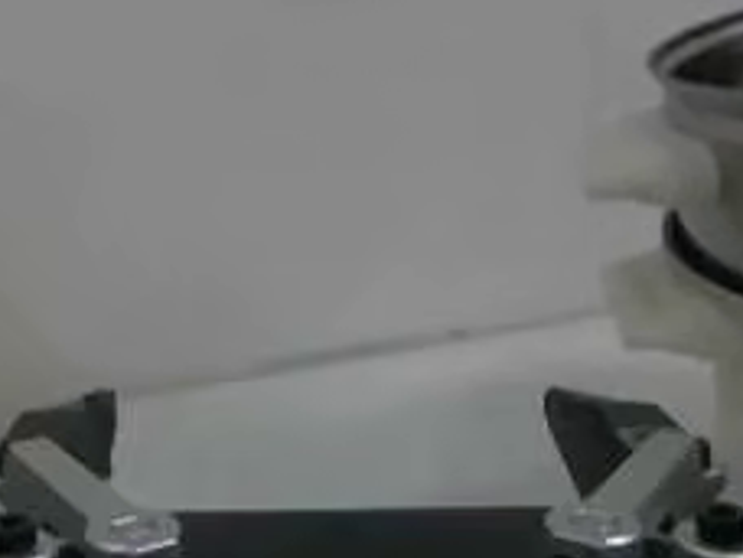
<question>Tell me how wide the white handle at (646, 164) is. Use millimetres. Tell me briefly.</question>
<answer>Somewhere near 45 mm.</answer>
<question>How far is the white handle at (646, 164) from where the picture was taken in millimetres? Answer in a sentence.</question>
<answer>I'd estimate 386 mm.</answer>
